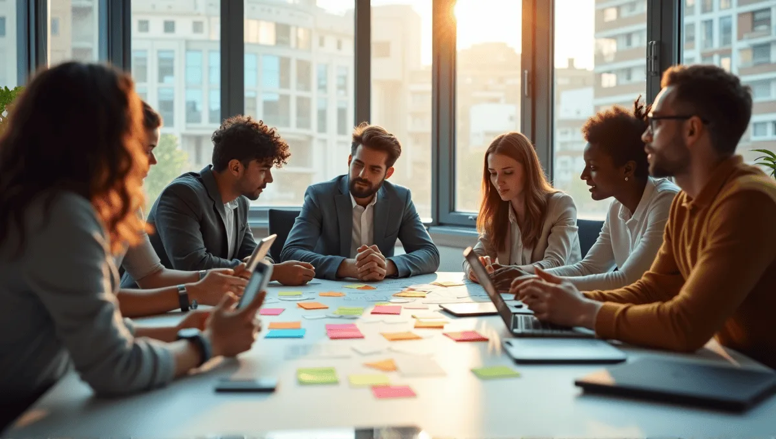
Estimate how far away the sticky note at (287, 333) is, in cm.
171.4
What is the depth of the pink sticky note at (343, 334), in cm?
170.5
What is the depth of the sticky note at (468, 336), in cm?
168.7
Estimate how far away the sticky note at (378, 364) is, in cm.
141.2
